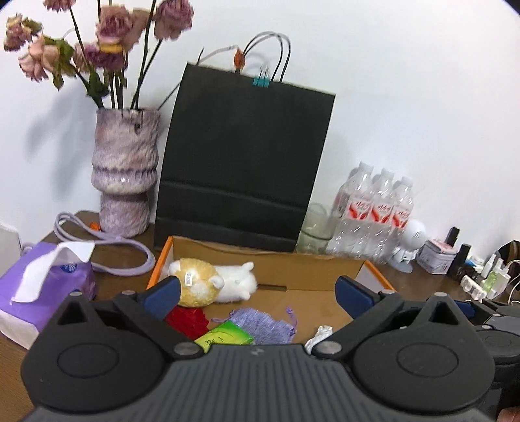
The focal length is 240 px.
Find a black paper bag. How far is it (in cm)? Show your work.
Location: (244, 147)
Opposite edges: (164, 153), (313, 184)
Apparent size = sqrt((313 - 164)^2 + (184 - 153)^2) = 152 px
Real size ≈ 24.5 cm
Depth = focal length * real size / apparent size = 240 * 24.5 / 152 = 38.7 cm
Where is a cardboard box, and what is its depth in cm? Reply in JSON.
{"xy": [300, 281], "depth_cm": 38.8}
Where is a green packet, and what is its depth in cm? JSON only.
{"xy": [226, 333], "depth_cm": 22.9}
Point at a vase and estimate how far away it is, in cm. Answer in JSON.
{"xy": [125, 157], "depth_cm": 34.7}
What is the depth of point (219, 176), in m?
0.385
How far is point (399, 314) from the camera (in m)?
0.079
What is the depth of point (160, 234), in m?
0.398
